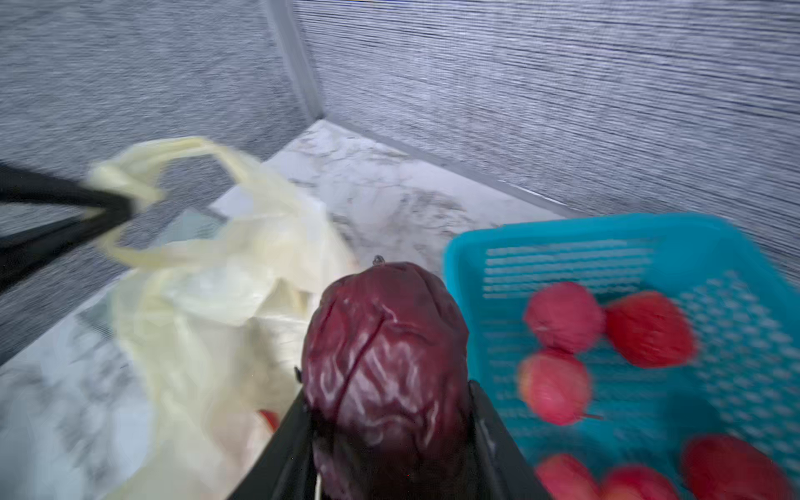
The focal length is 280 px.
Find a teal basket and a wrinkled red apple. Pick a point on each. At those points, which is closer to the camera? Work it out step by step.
Teal basket: at (687, 256), depth: about 28.5 cm
Wrinkled red apple: at (554, 381), depth: about 25.7 cm
Comparison: 25.7 < 28.5
Answer: wrinkled red apple
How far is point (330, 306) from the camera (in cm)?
8.1
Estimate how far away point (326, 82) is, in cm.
64.1
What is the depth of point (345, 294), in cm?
8.1
